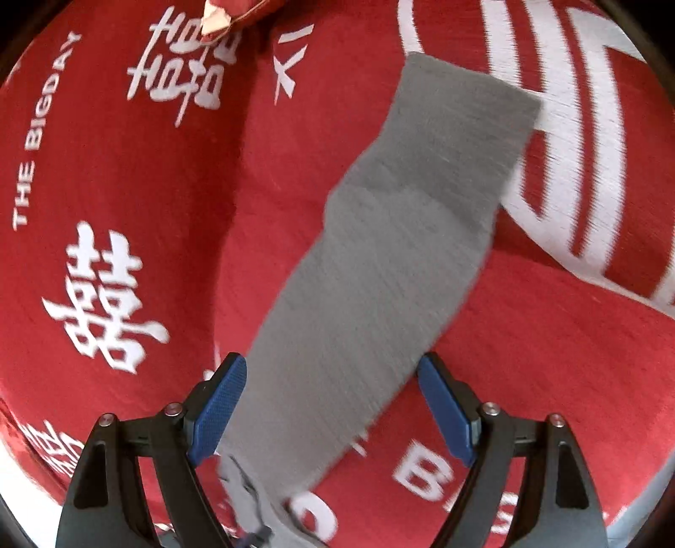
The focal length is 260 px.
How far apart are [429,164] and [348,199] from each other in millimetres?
57

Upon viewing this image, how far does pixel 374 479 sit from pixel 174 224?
318 mm

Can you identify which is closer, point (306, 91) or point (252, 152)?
point (306, 91)

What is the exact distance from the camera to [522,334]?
9.5 cm

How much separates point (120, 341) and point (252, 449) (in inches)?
8.63

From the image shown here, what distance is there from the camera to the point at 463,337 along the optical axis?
0.11m

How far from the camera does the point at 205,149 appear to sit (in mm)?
256

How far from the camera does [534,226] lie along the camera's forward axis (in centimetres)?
9.0

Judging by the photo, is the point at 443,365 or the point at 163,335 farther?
the point at 163,335

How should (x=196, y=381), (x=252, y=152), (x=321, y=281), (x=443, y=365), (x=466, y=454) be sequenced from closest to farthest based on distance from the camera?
(x=466, y=454) < (x=443, y=365) < (x=321, y=281) < (x=252, y=152) < (x=196, y=381)

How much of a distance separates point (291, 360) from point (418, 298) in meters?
0.10

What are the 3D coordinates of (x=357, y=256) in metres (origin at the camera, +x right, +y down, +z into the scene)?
(0.015, -0.018, 0.153)

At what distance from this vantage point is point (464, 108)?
9.4cm

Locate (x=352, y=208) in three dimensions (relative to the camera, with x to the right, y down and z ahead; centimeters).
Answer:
(1.3, -4.8, 15.7)

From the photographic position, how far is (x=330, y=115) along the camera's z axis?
0.534 feet

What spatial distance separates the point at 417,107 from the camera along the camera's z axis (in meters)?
0.12

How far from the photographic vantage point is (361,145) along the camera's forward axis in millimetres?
149
